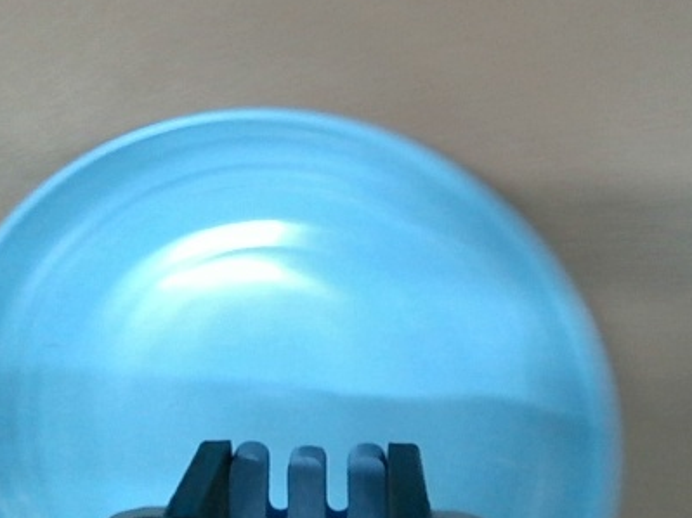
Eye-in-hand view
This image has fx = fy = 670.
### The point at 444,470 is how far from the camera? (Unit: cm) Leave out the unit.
21

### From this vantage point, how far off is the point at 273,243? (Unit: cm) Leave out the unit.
21

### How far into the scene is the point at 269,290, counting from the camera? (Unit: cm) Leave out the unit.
21

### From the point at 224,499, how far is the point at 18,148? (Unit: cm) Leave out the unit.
14

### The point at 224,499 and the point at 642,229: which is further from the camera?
point at 642,229

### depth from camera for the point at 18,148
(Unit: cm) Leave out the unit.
22

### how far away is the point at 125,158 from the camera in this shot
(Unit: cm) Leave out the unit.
20

